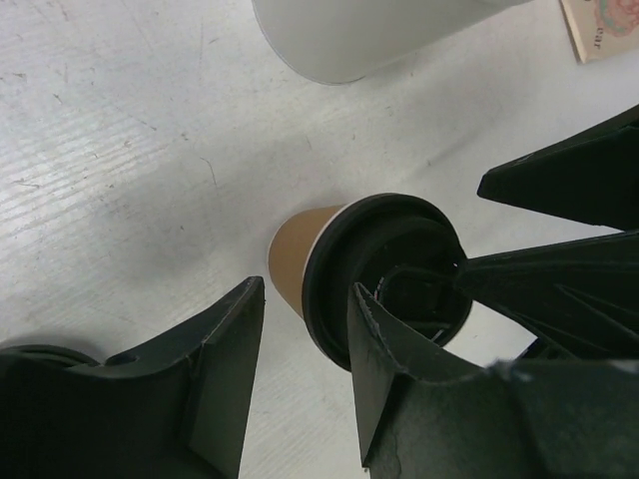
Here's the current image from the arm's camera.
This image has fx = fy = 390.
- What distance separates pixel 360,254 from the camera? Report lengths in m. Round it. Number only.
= 0.16
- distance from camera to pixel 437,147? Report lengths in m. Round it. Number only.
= 0.31
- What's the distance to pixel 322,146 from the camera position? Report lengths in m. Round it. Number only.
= 0.27
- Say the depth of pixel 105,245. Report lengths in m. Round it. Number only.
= 0.22
